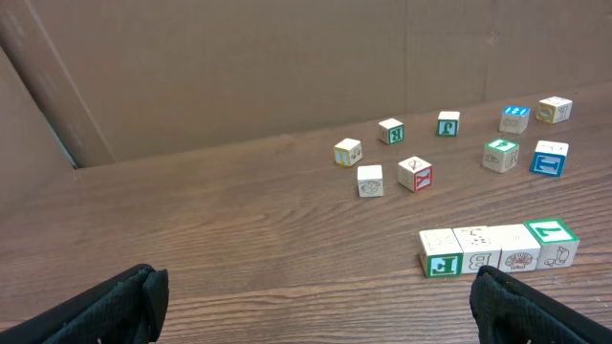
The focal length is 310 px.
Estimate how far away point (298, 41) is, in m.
0.546
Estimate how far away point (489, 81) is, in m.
0.571
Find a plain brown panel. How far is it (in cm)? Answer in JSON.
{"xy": [239, 66], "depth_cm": 57.2}
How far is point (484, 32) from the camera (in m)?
0.529
